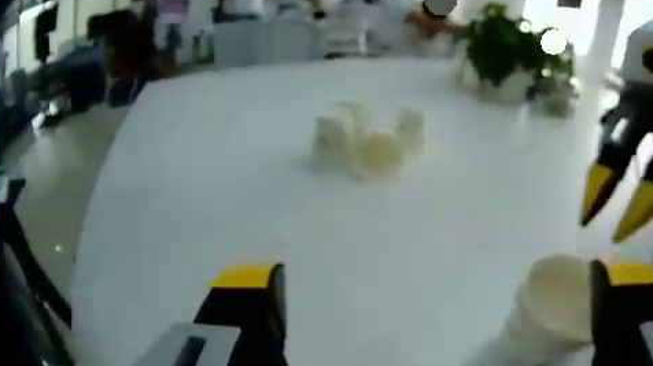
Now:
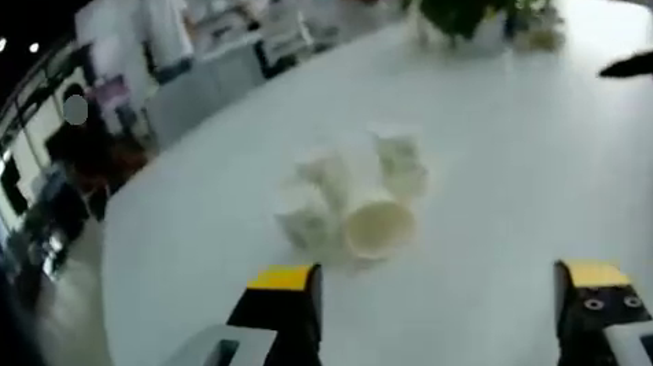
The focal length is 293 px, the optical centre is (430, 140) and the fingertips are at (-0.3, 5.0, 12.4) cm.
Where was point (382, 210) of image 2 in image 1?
[389, 143]
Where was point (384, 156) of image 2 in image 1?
[400, 123]
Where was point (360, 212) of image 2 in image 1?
[374, 137]
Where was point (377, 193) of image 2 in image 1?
[390, 135]
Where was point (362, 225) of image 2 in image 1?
[371, 150]
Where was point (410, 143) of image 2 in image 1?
[421, 118]
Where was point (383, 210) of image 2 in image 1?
[390, 144]
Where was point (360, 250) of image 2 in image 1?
[362, 168]
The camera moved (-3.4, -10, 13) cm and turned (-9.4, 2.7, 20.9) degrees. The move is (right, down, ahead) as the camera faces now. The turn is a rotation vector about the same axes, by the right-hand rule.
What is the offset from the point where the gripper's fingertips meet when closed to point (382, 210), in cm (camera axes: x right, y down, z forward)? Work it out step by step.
Same point in image 1: (389, 143)
Lens distortion: small
Corrected for the turn = (389, 143) rotated by (9.4, -2.7, -20.9) degrees = (370, 113)
Parallax in y = 113 - 210 = -97 px
Pixels from centre = 113 - 140 = -27 px
Depth = (focal length * move down - pixels from centre * move ahead) / parallax = (293 * (-10) - (-27) * 13) / (-97) = (-2930 - (-351)) / (-97) = -2579 / (-97) = 26.6 cm
Right of the camera ~ -4.5 cm
Down from the camera ~ 6.5 cm
Offset = (right, down, depth) - fingertips = (-4.5, 6.5, 26.6) - (-0.3, 5.0, 12.4) = (-4.2, 1.5, 14.2) cm
Between the fingers? no
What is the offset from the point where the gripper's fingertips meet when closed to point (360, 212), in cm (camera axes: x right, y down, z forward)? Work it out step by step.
Same point in image 1: (374, 137)
Lens distortion: small
Corrected for the turn = (374, 137) rotated by (9.4, -2.7, -20.9) degrees = (353, 113)
Parallax in y = 113 - 212 = -99 px
Pixels from centre = 113 - 140 = -27 px
Depth = (focal length * move down - pixels from centre * move ahead) / parallax = (293 * (-10) - (-27) * 13) / (-99) = (-2930 - (-351)) / (-99) = -2579 / (-99) = 26.1 cm
Right of the camera ~ -6.5 cm
Down from the camera ~ 6.6 cm
Offset = (right, down, depth) - fingertips = (-6.5, 6.6, 26.1) - (-0.3, 5.0, 12.4) = (-6.2, 1.6, 13.7) cm
Between the fingers? no
